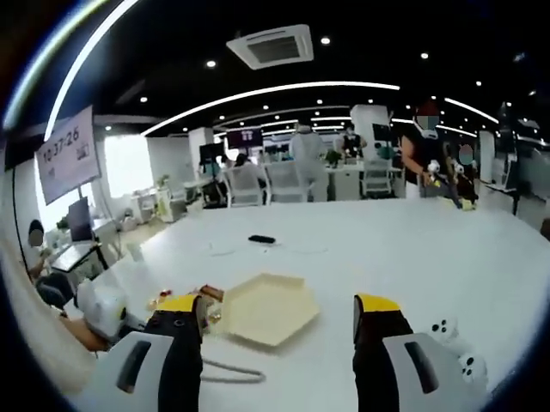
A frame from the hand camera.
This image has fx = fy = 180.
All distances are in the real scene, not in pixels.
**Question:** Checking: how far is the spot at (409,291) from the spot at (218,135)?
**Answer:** Close to 645.1 centimeters.

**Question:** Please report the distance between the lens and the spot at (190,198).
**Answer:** Estimated at 369.5 centimeters.

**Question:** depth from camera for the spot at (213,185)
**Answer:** 418.6 centimeters, roughly.

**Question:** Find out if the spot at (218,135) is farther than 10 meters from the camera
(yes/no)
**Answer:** No.

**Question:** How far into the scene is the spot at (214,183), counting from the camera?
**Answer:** Close to 414.7 centimeters.

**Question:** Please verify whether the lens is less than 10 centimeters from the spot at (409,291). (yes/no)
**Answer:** No.

